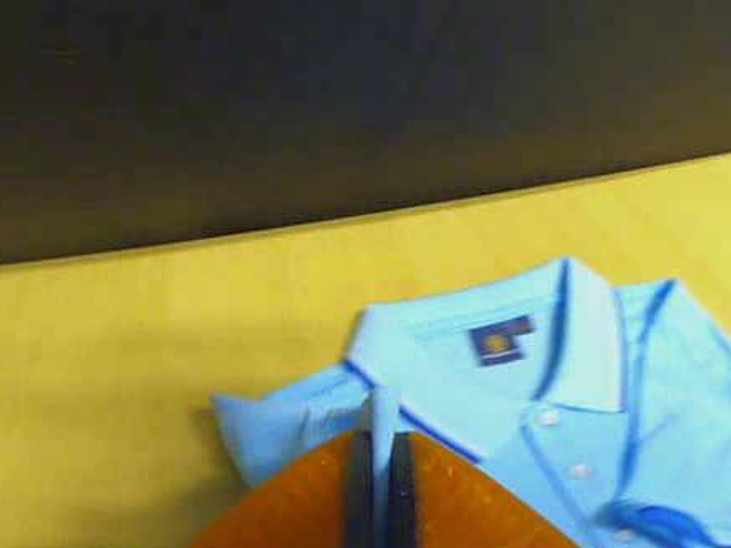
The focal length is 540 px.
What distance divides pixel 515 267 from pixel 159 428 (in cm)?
25.3

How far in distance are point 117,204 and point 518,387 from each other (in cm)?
26.7

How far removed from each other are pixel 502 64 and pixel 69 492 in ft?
1.177

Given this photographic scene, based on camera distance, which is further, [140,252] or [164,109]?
[140,252]

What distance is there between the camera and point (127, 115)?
0.235 meters

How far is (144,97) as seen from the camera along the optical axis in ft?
0.745

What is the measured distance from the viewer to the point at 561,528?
22.0 cm

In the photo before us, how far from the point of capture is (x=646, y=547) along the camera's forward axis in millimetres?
202

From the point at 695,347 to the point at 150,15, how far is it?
36.3 centimetres

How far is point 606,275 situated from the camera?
1.130 feet

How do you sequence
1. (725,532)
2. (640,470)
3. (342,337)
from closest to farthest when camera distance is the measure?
(725,532) → (640,470) → (342,337)

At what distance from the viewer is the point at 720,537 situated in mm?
182

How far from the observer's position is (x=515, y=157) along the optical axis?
356 mm

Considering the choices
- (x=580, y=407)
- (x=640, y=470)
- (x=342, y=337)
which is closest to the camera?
(x=640, y=470)

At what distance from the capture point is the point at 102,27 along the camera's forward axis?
18.5cm

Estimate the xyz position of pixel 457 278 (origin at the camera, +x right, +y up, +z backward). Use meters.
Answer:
(0.061, -0.005, -0.350)

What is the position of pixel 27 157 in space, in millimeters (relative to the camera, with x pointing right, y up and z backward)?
(-182, 63, -237)

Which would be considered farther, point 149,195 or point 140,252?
point 140,252

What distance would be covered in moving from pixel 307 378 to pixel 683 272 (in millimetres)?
275

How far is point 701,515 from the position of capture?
0.194m

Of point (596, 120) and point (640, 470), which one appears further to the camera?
point (596, 120)

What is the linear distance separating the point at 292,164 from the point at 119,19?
143 mm

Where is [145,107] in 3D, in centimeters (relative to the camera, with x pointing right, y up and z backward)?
(-10.9, 8.9, -23.4)
